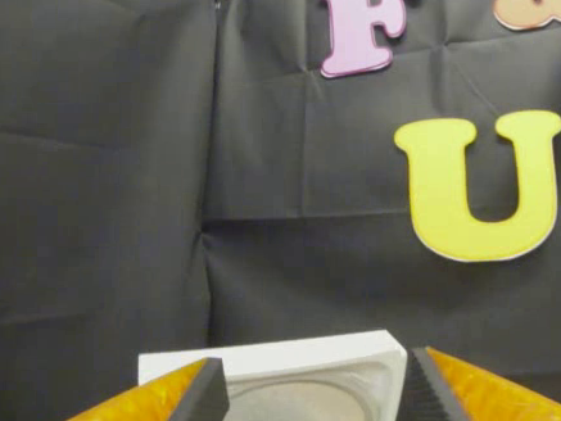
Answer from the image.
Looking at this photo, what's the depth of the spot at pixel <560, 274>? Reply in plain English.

Maybe 0.646 m.

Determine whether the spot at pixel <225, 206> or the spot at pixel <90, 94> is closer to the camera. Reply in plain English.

The spot at pixel <90, 94> is nearer.

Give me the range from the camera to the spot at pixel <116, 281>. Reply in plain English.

0.876 m from the camera.

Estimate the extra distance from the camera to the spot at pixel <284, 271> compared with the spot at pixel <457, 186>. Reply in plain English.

It's 0.205 m farther away.

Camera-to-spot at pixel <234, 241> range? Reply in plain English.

That's 1.065 m.

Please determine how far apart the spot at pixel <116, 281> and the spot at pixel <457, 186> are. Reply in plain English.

Around 0.779 m.

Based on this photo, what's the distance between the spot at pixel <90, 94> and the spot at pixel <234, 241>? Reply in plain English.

Around 0.555 m.

